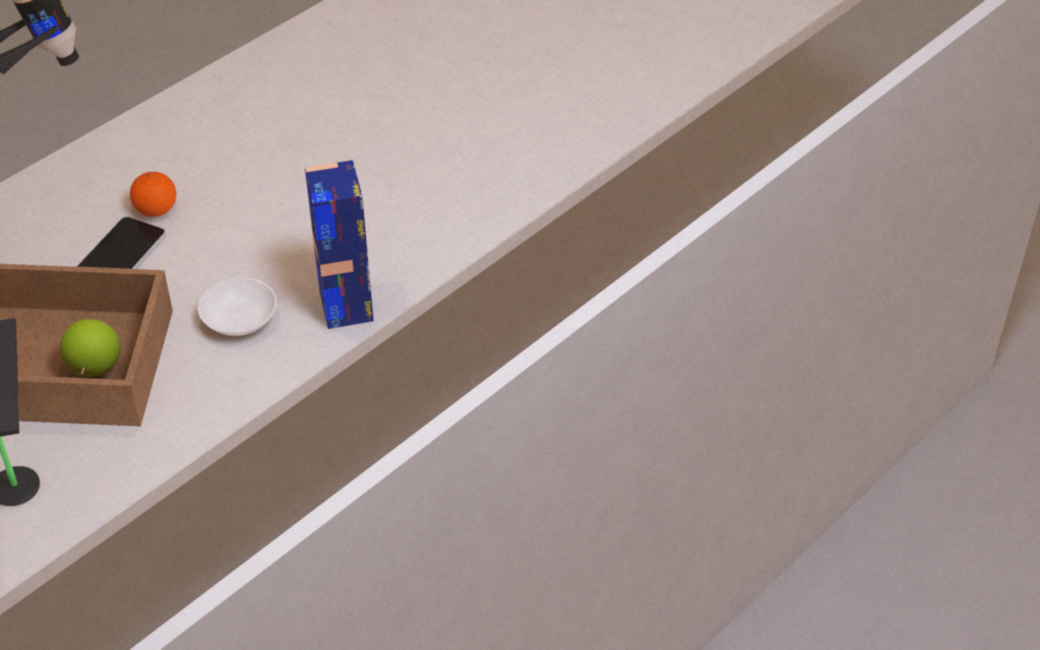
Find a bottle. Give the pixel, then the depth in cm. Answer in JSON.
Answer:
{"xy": [45, 20], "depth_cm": 235.2}

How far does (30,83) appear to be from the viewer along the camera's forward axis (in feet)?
12.380

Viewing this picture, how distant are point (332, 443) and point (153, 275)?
0.916m

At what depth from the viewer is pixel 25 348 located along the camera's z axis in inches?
86.58

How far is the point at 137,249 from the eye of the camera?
2320 millimetres

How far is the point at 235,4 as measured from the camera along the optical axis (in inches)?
156.60

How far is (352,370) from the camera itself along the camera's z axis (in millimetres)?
3176

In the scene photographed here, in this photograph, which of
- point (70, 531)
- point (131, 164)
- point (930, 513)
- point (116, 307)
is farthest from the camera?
point (930, 513)

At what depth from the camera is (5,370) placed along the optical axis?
6.268 feet

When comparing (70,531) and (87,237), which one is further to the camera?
(87,237)

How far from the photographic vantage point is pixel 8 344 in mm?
1939

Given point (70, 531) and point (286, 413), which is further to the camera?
point (286, 413)

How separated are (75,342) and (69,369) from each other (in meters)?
0.044

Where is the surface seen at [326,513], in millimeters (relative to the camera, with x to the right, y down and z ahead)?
(-192, 187, 1699)

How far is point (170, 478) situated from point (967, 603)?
1.407 metres

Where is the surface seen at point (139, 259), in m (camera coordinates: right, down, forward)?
(-0.513, -0.088, 2.306)

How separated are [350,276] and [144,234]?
35.1cm

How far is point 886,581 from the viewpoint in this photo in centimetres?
284.4
